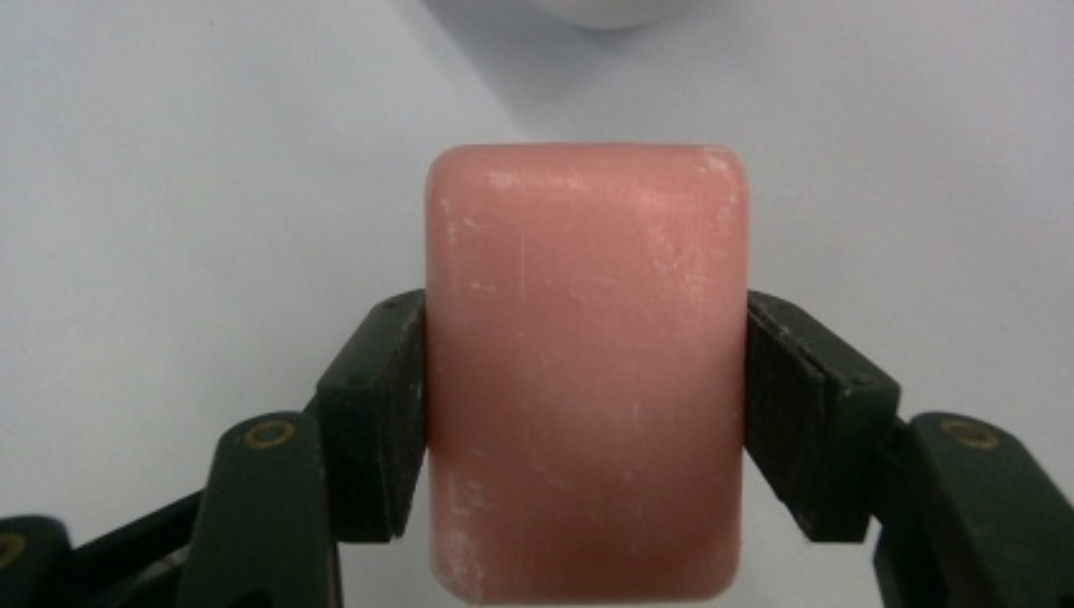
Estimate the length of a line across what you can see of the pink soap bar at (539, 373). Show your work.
True span ≈ 4.3 cm
Endpoints: (429, 373), (743, 373)
Apparent span = 743 − 429 = 314 px
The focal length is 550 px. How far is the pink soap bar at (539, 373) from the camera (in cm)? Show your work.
Depth = focal length × true span ÷ apparent span = 550 × 4.3 ÷ 314 = 7.5 cm
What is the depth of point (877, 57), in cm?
16.4
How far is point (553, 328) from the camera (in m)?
0.071
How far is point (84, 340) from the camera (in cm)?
16.7
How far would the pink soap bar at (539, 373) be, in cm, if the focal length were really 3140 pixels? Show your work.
Depth = focal length × true span ÷ apparent span = 3140 × 4.3 ÷ 314 = 43.0 cm
